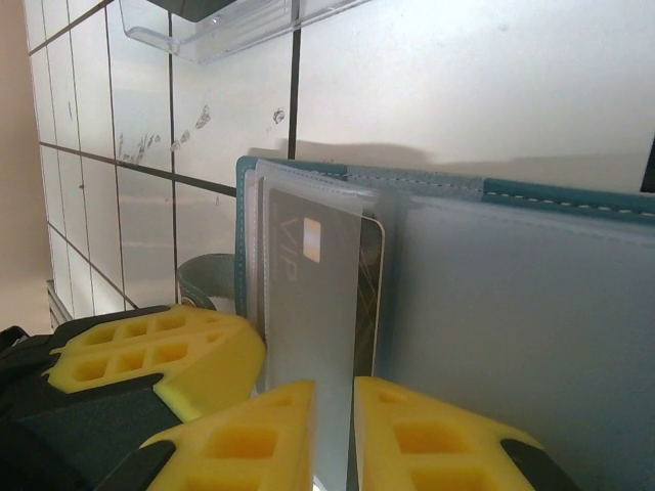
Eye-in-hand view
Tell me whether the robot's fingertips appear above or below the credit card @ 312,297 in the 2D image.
Below.
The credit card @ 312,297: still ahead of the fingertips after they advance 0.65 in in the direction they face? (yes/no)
Yes.
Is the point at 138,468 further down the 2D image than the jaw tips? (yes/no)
Yes.
